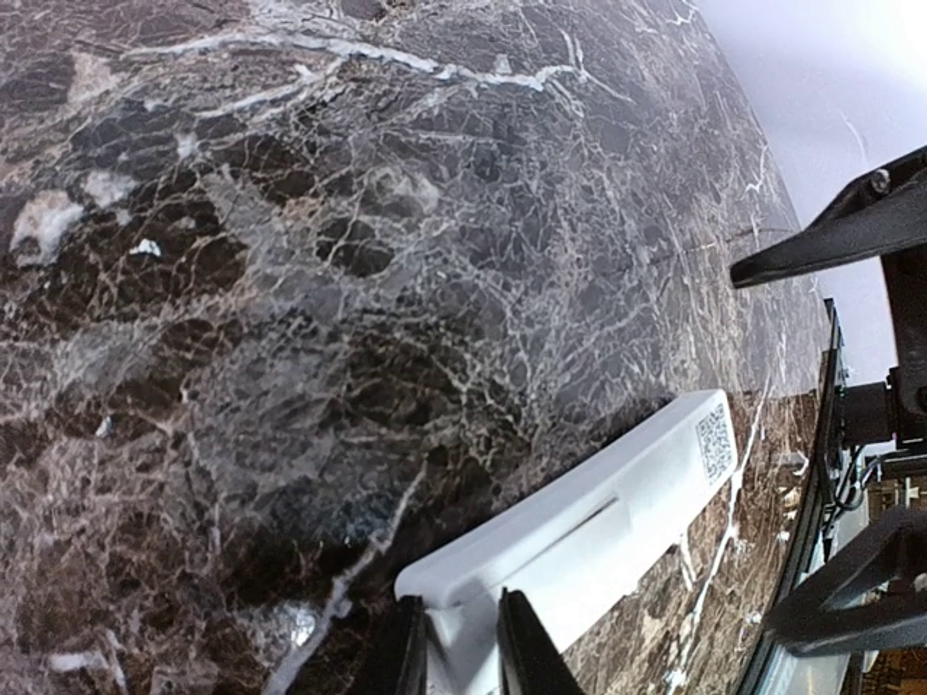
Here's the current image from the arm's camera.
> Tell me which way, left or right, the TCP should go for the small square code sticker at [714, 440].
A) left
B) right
B
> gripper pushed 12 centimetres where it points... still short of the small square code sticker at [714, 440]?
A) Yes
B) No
B
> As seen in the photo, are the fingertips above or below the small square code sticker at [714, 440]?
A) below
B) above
A
